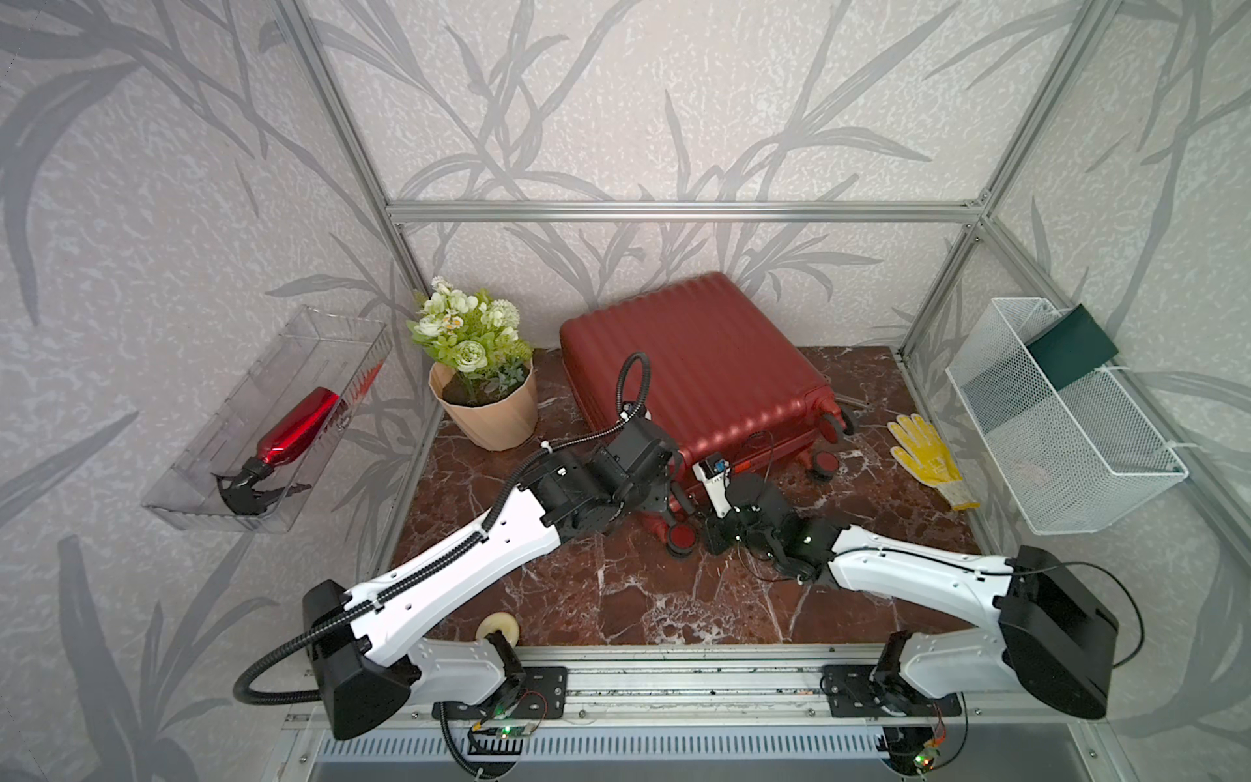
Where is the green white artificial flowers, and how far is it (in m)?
(489, 356), 0.862 m
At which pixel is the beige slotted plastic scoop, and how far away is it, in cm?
(849, 380), 117.8 cm
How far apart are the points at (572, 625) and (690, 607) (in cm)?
20.6
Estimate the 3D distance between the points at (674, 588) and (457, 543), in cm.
51.3
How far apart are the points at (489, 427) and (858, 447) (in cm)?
78.2
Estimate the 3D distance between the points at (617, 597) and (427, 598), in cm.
48.9
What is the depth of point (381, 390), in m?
0.988
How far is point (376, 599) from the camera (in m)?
0.399
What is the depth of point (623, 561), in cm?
89.0
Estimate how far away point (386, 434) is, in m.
1.005
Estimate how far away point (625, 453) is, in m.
0.528
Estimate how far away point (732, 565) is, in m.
0.882
